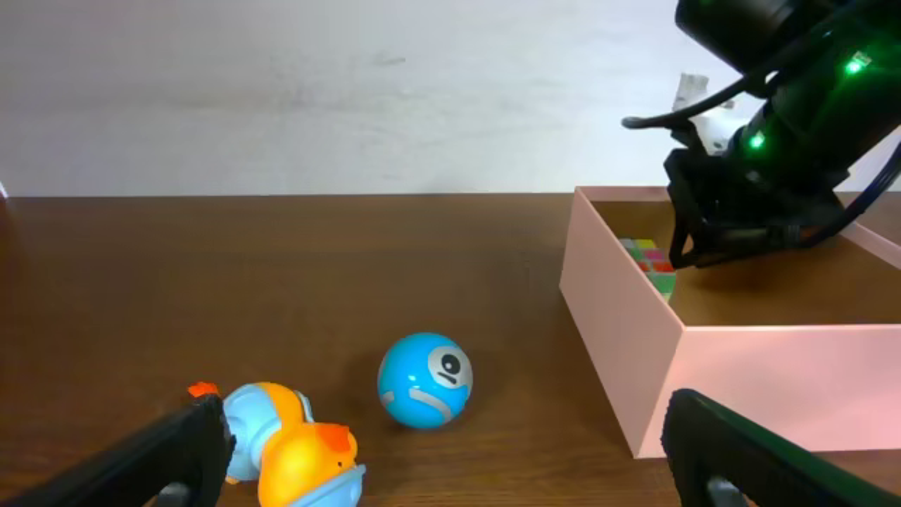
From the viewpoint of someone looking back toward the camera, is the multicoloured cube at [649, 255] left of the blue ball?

yes

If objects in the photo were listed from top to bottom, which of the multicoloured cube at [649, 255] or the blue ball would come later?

the blue ball

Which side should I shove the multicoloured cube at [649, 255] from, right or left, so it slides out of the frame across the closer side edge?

left

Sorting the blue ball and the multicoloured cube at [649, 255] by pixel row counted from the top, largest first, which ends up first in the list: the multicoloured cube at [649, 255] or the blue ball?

the blue ball

